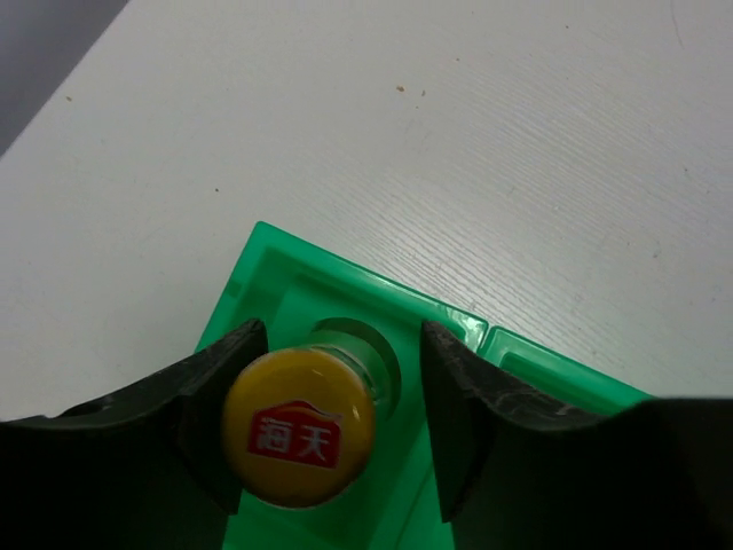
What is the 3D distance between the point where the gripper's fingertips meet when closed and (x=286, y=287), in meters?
0.135

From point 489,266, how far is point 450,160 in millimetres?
74

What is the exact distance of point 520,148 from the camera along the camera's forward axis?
11.61 inches

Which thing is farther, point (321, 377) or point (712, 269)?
point (712, 269)

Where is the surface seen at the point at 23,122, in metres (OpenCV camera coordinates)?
(-0.237, -0.111, 0.315)

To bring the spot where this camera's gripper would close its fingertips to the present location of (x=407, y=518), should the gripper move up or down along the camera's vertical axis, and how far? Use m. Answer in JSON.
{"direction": "down", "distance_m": 0.088}

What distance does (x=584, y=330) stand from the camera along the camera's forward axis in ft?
0.912

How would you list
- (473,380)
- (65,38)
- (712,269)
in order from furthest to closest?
1. (65,38)
2. (712,269)
3. (473,380)

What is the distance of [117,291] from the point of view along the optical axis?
0.295 metres

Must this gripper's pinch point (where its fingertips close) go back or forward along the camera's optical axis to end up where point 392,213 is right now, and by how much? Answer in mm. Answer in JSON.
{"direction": "forward", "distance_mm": 144}

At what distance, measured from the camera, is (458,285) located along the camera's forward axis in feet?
0.936

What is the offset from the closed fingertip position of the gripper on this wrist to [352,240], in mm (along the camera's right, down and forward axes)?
(2, -42, 143)

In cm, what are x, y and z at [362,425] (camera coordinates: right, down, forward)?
(0.1, 3.0, 9.3)

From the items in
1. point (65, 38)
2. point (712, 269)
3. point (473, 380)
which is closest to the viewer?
point (473, 380)

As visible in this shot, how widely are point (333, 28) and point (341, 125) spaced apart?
0.073 m

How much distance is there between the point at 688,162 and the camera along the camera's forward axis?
288 millimetres

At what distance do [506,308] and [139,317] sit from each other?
0.777 ft

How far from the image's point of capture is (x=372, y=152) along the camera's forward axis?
0.299 meters

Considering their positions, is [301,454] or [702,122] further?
[702,122]

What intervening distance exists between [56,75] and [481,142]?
0.303 m

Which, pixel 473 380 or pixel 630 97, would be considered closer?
pixel 473 380

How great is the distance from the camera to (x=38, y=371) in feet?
0.954

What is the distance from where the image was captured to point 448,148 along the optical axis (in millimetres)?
297

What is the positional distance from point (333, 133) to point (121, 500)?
27.3 centimetres

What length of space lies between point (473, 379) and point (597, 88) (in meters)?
0.288

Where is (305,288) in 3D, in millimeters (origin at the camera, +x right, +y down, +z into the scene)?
(-33, 6, 287)

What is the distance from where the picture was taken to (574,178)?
0.291 meters
